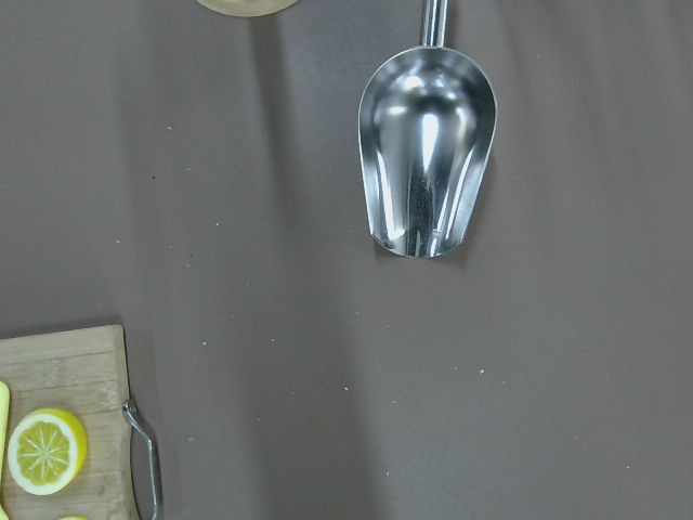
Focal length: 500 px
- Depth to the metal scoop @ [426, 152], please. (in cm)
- Approximately 36.4cm
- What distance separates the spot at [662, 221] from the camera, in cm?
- Approximately 36.7cm
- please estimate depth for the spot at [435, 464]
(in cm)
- Approximately 37.1cm
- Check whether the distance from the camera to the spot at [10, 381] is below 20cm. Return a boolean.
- False
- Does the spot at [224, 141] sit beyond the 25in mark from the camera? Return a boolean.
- False
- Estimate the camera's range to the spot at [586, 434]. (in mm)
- Approximately 361mm
